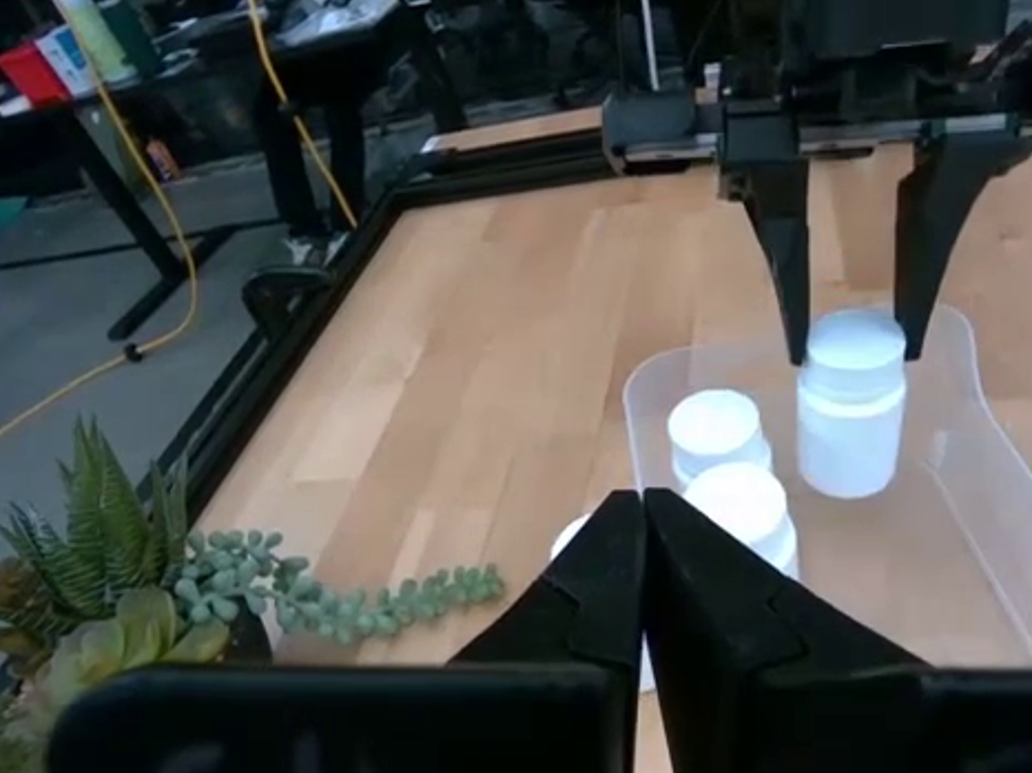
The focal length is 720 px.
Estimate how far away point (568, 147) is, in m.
0.668
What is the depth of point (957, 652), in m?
0.266
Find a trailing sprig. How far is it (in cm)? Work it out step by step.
Pixel: (235, 572)
Edge pixels: (182, 570), (447, 607)
Size in pixels = sqrt((447 - 182)**2 + (607 - 570)**2) = 268 px
Actual size ~ 11.3 cm
Depth = focal length * actual size / size in pixels = 720 * 11.3 / 268 = 30.4 cm
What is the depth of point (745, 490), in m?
0.253
